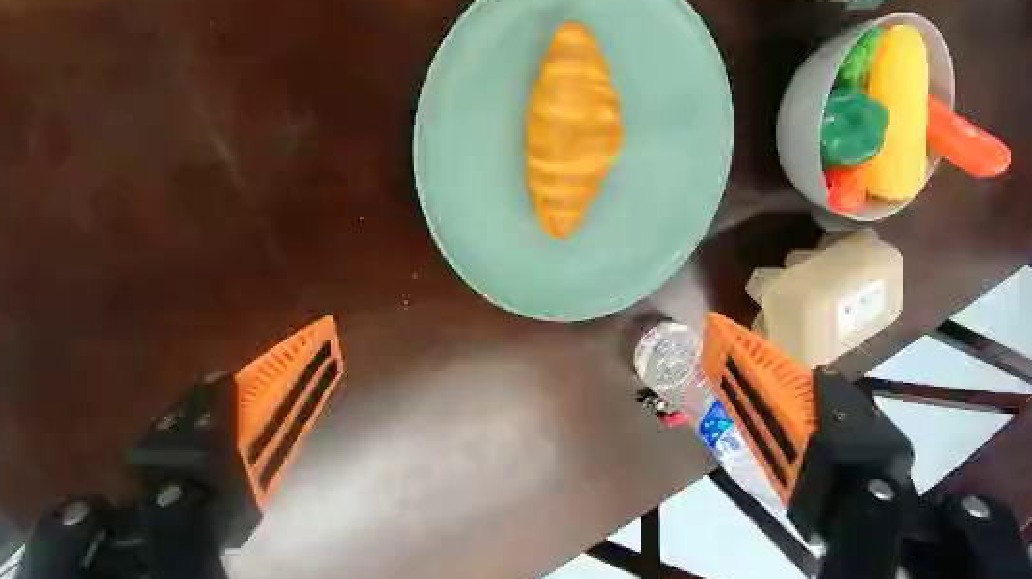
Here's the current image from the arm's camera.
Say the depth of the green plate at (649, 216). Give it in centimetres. 38.7
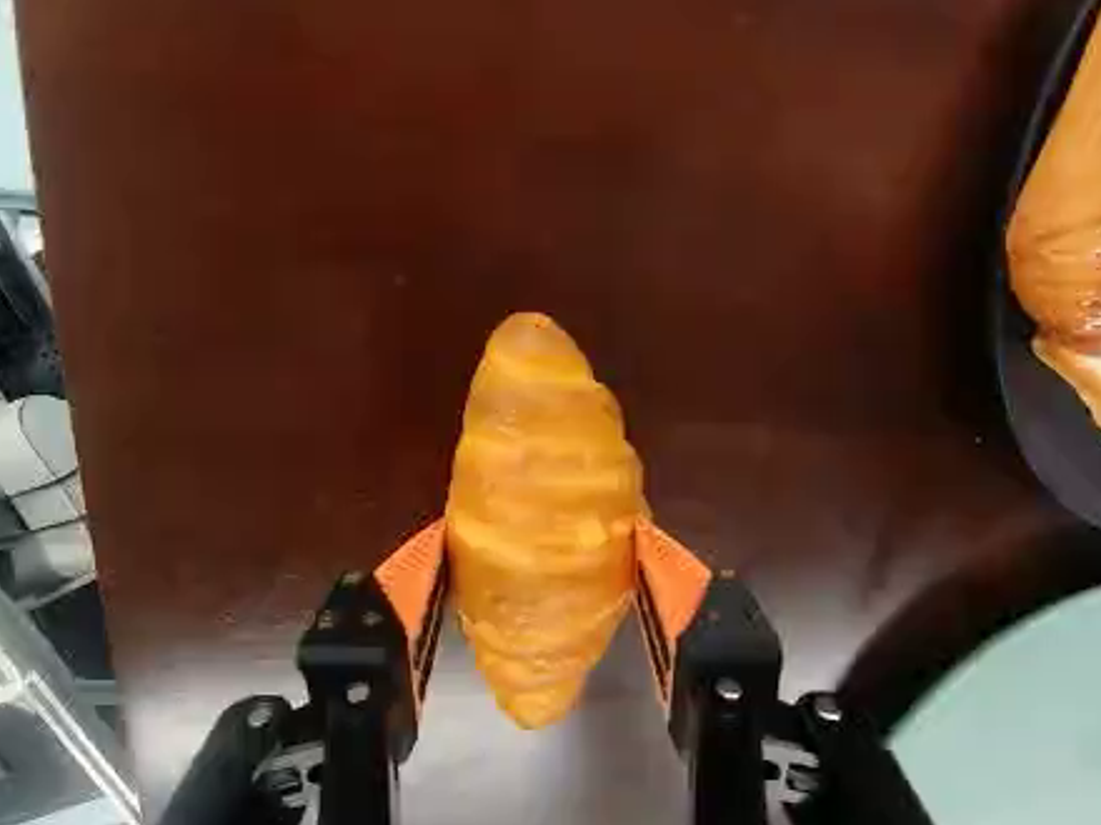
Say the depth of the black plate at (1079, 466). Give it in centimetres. 24.1
